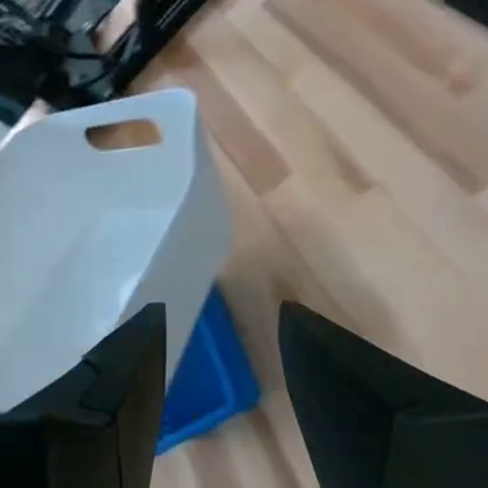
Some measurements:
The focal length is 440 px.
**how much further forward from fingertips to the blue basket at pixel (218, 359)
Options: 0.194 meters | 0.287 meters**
0.194 meters

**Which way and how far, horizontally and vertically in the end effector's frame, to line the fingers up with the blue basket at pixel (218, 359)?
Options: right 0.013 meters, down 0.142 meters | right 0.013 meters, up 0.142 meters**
right 0.013 meters, down 0.142 meters

